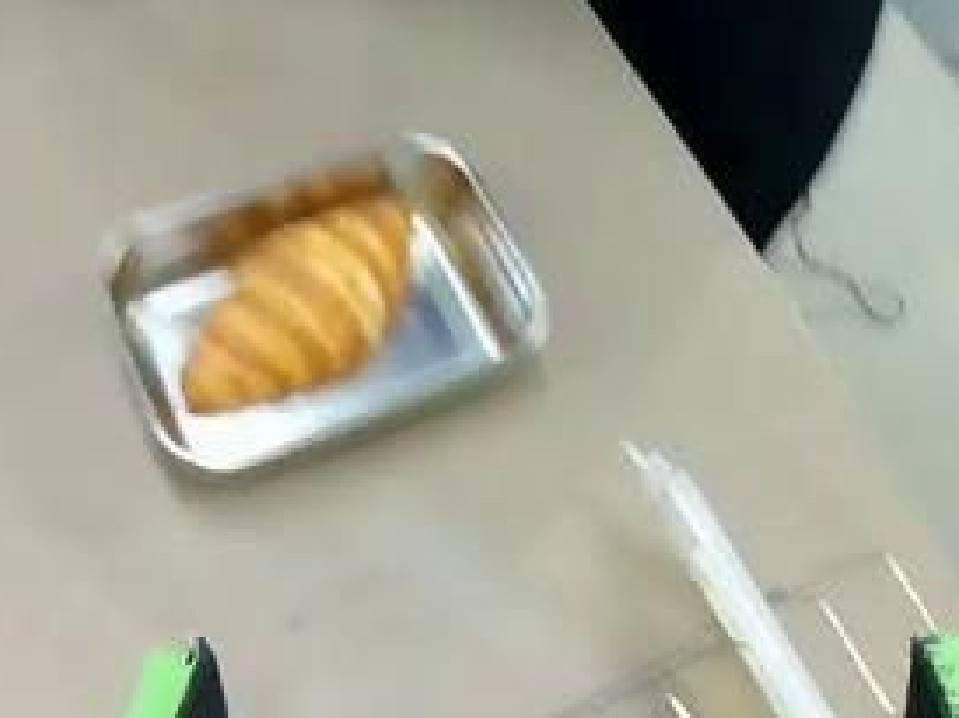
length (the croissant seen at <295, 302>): 11 cm
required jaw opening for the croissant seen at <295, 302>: 7 cm
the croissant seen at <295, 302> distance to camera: 57 cm
